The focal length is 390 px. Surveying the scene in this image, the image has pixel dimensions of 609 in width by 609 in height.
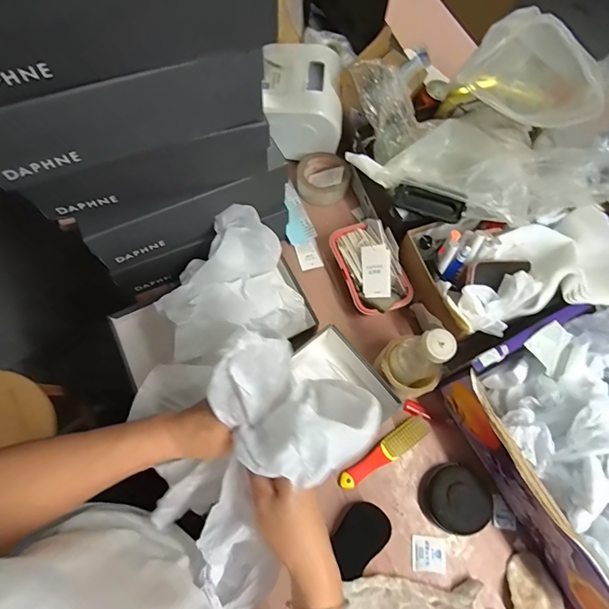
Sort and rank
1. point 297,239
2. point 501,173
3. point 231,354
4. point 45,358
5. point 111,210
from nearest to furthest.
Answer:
point 231,354, point 111,210, point 501,173, point 297,239, point 45,358

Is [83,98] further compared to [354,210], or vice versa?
[354,210]

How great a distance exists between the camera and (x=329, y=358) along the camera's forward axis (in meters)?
0.625

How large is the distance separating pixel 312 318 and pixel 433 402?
9.39 inches

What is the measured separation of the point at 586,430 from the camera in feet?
1.642

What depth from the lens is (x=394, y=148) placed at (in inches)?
26.90

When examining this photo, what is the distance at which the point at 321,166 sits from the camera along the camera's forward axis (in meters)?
0.778

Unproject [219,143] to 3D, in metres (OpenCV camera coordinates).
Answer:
(-0.105, -0.198, 0.484)

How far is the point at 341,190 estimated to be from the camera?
0.753 m

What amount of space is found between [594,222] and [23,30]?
78.4 centimetres

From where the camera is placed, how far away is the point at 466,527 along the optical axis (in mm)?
550

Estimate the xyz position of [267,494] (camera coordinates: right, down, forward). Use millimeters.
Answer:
(-34, 176, 365)

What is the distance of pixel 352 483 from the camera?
58.5 centimetres

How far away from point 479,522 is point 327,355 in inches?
12.41

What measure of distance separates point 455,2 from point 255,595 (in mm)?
1901

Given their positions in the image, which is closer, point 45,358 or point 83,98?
point 83,98

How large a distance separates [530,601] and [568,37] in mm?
739

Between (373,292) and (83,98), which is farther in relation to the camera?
(373,292)

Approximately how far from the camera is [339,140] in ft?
2.464

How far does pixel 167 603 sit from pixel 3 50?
0.456 m

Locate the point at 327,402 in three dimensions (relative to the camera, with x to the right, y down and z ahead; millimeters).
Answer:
(22, 95, 380)

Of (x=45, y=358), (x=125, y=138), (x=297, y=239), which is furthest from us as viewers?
(x=45, y=358)

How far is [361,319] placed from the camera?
0.693 meters
